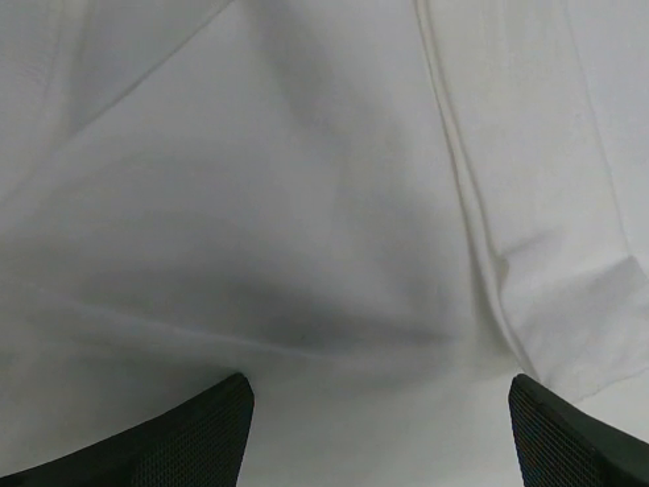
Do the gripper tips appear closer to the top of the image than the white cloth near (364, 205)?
no
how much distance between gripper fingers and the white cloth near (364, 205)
2.0 in
